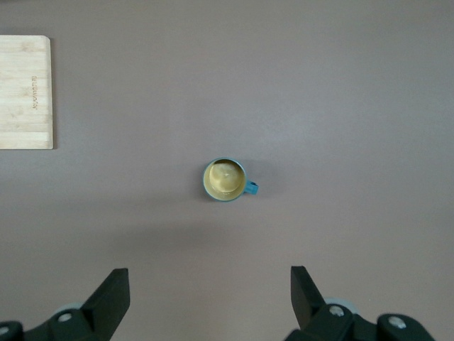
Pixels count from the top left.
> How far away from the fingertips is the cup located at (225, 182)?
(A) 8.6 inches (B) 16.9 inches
B
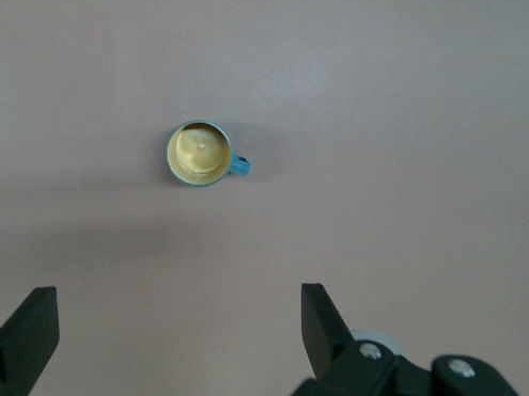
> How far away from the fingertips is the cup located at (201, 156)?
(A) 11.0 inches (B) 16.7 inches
B
